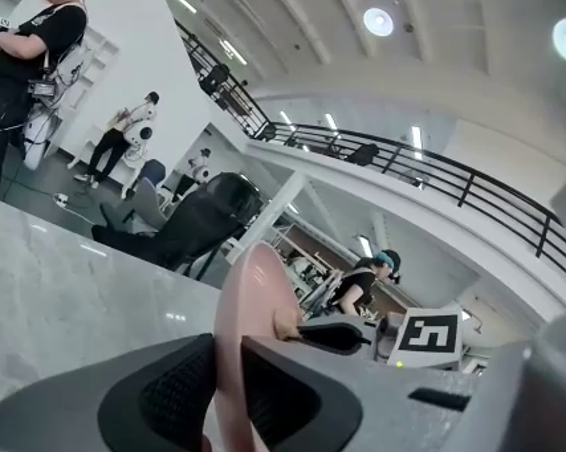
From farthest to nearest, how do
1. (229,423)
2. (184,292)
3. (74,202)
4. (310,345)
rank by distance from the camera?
(74,202) → (184,292) → (310,345) → (229,423)

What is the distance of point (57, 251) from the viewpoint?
0.251 meters

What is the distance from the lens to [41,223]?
0.250m

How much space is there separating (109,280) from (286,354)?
1.535ft

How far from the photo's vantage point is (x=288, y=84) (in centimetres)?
568.4

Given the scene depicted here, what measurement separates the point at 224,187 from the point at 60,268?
2.222 feet

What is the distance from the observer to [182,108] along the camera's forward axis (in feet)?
9.243

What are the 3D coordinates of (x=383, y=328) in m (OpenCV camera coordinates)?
(0.120, 0.112, 0.213)

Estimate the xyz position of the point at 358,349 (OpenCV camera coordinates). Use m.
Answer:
(0.093, 0.136, 0.209)

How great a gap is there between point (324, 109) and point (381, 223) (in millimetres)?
3536

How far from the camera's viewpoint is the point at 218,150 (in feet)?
16.946

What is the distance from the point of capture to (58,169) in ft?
4.979

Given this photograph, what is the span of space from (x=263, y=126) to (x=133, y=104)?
401.4 cm

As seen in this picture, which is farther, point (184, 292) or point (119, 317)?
point (184, 292)

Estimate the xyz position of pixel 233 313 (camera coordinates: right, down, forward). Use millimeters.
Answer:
(-25, 47, 99)

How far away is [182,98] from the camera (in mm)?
2739

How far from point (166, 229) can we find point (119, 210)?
7.144ft

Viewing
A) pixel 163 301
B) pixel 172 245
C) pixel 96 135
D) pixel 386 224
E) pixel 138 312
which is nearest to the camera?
pixel 138 312

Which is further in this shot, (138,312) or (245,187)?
(245,187)

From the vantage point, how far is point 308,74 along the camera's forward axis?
541.9 centimetres

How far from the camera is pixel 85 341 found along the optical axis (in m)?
0.184

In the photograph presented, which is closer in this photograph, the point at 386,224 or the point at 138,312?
the point at 138,312

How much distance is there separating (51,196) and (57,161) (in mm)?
1157
